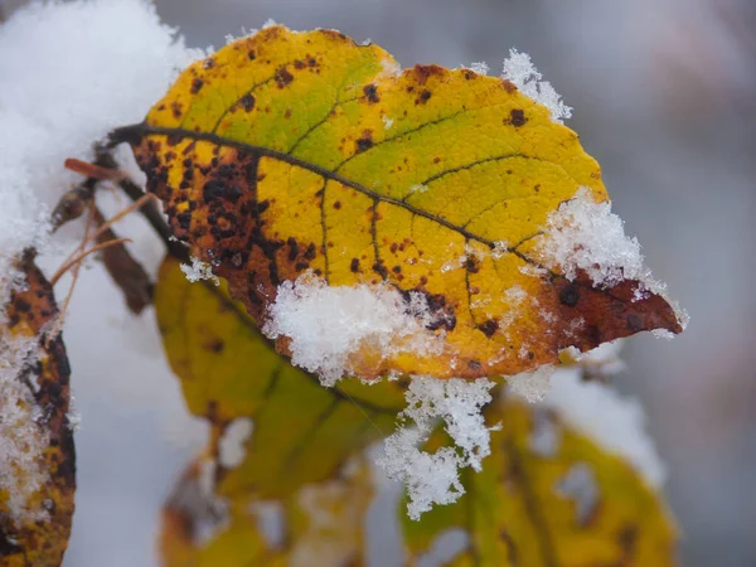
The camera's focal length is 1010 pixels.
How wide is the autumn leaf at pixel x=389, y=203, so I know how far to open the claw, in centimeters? My estimate is 3.4 centimetres.
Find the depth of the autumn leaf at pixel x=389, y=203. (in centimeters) 10.7 centimetres, roughly.
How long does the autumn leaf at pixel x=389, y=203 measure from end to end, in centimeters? Roughly 6.0 centimetres.
